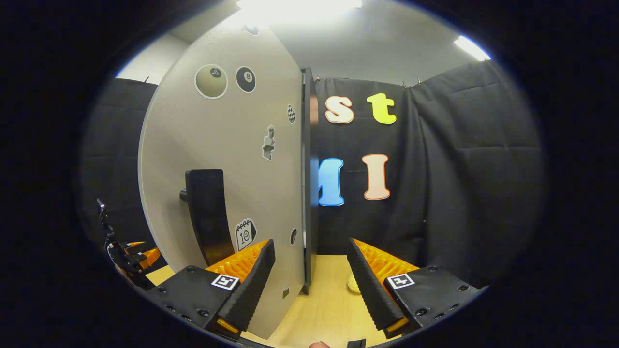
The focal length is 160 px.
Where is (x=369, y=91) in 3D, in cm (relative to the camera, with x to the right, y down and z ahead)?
(43.0, -71.9, 91.2)

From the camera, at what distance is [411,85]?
849 millimetres

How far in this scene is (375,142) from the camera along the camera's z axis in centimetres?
87.7

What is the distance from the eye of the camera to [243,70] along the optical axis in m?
0.153

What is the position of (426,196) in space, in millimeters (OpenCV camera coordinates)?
(685, 126, 722)

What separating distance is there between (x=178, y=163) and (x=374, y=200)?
3.031 feet

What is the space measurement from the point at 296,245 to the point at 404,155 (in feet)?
2.866

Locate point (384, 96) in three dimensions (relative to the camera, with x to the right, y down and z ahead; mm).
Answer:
(540, -667, 892)

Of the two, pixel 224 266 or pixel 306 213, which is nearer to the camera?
pixel 224 266

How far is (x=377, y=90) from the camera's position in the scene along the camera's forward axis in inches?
35.63

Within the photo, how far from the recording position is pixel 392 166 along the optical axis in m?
0.857

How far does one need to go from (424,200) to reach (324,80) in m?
1.172

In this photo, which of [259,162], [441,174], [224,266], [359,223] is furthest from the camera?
[359,223]

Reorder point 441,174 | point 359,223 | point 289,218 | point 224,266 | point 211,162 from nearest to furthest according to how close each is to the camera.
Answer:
point 224,266 < point 211,162 < point 289,218 < point 441,174 < point 359,223

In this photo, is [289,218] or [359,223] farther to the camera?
[359,223]

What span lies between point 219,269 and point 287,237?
0.232 meters

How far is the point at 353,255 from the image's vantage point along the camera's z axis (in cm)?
12.4

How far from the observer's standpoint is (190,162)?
10.8cm

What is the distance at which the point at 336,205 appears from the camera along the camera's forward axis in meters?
0.858

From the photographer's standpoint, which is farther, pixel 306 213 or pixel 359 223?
pixel 359 223

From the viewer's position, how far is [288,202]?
1.007 feet

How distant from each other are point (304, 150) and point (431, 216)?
81.9cm

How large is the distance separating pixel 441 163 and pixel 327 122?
74.3 centimetres
